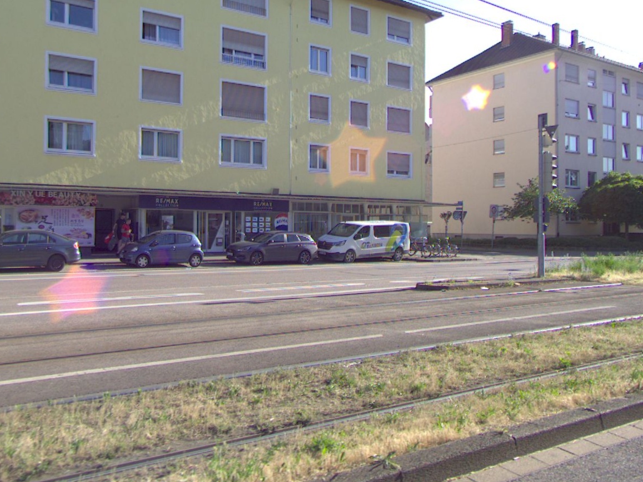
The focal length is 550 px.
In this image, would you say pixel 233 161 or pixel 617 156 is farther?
pixel 617 156

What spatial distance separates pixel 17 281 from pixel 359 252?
17.3 m

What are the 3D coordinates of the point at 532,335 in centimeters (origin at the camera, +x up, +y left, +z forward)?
(-120, -278, 788)

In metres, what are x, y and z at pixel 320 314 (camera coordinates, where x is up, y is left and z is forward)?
(-1.14, 0.03, 9.02)

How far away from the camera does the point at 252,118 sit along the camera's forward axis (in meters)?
29.4

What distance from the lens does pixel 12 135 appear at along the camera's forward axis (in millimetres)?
21865

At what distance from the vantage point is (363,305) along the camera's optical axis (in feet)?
33.2

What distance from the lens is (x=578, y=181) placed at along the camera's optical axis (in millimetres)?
49573

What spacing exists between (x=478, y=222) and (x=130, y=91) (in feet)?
119

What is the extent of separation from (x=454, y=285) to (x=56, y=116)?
18.8 metres

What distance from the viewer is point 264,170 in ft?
98.3

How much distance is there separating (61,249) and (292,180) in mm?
14766

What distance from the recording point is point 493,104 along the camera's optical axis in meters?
50.8

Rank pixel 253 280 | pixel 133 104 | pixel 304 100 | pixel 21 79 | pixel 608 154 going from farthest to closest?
pixel 608 154, pixel 304 100, pixel 133 104, pixel 21 79, pixel 253 280

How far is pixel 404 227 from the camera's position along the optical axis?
30.3 m

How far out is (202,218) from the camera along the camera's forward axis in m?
33.0

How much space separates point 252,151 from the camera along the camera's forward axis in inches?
1177

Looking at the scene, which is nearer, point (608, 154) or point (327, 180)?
point (327, 180)

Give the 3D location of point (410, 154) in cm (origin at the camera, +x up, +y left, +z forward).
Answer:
(547, -576, 3695)

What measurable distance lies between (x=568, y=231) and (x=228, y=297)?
43792mm

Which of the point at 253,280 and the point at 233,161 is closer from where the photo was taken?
the point at 253,280

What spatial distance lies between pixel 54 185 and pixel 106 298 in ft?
45.1

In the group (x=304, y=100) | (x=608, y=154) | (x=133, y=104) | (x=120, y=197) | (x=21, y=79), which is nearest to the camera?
(x=21, y=79)
